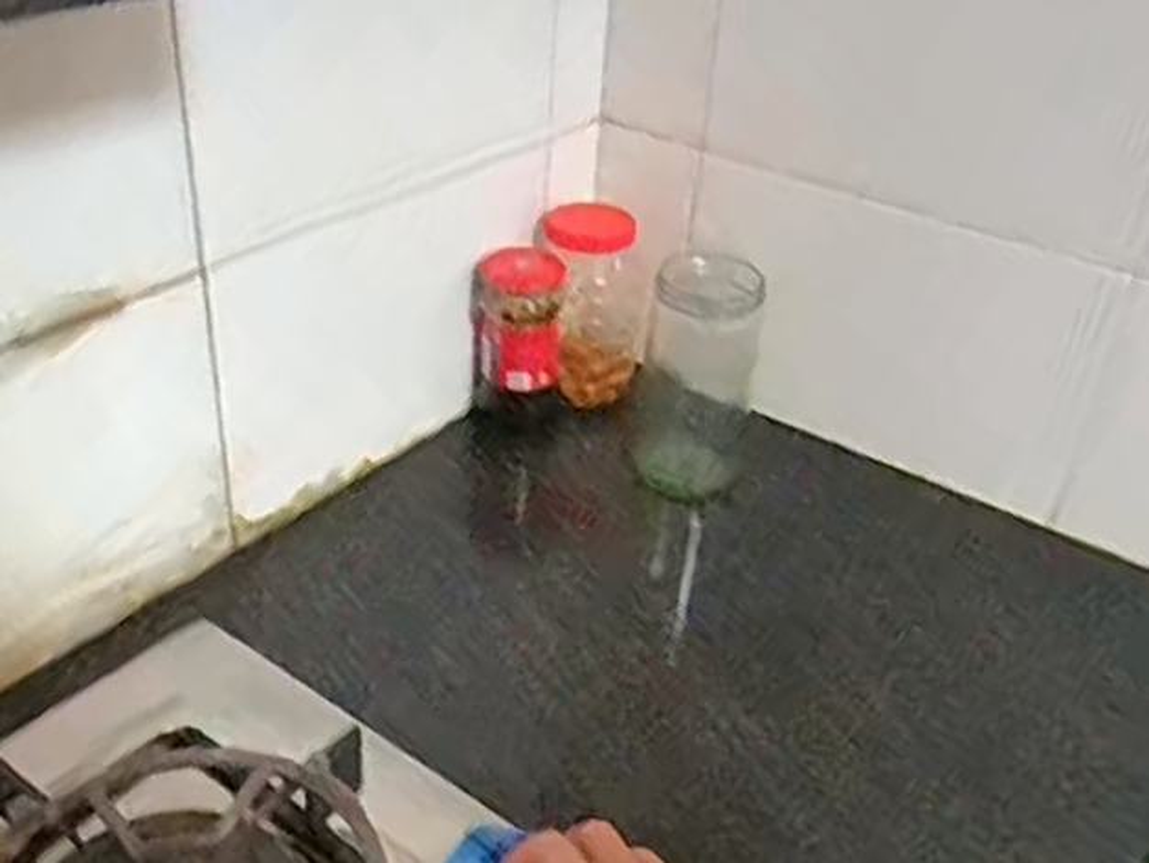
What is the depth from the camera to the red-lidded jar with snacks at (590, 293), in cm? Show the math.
Edge pixels: (582, 201), (613, 403)
Real size across the view ~ 16.8 cm
Apparent size = sqrt((613 - 582)**2 + (403 - 201)**2) = 204 px
Focal length ~ 1180 px
Depth = focal length * real size / apparent size = 1180 * 16.8 / 204 = 97.2 cm
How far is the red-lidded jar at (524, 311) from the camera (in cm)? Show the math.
Edge pixels: (521, 245), (511, 393)
Real size across the view ~ 11.5 cm
Apparent size = sqrt((521 - 511)**2 + (393 - 245)**2) = 148 px
Depth = focal length * real size / apparent size = 1180 * 11.5 / 148 = 91.7 cm
